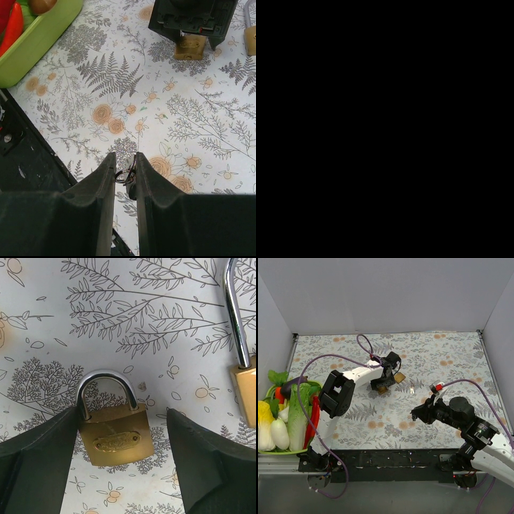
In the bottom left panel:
As the crow flies, pixel (186, 503) to the small brass padlock @ (115, 437) is 5.8 centimetres.
The range from the camera to pixel (195, 387) is 14.4 centimetres.
Pixel (79, 376) lies at roughly 14.0 centimetres from the camera.
The distance between the lens and pixel (192, 360) is 13.6 centimetres.
Looking at the small brass padlock @ (115, 437) and pixel (186, 503), the one further back is the small brass padlock @ (115, 437).
From the viewpoint of this photo, pixel (215, 374) is 14.0 centimetres away.
